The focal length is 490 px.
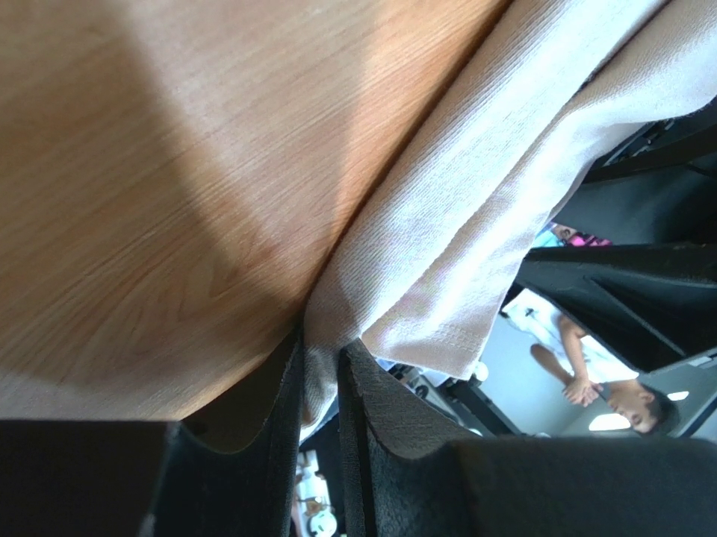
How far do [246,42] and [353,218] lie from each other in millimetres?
61

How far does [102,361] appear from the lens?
7.2cm

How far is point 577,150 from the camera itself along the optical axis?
0.15 metres

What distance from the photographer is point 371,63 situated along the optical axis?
0.200 ft

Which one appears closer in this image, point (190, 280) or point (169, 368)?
point (190, 280)

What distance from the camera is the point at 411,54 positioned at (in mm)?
66

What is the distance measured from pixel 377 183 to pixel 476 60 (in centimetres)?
2.8

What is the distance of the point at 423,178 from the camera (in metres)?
0.10

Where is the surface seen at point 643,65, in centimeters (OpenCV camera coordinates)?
(6.7, -4.8, 12.0)

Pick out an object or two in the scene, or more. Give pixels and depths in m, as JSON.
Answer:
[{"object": "beige cloth", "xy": [464, 212], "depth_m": 0.115}]

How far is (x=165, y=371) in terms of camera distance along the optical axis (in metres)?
0.10

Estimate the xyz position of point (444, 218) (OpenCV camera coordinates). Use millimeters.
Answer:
(19, -11, 111)

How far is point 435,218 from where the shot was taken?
0.11m

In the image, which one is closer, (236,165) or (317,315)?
(236,165)

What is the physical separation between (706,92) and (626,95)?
0.095 feet

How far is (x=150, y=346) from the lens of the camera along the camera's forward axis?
80 mm

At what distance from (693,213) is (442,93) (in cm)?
19.6

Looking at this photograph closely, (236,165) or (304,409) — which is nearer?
(236,165)
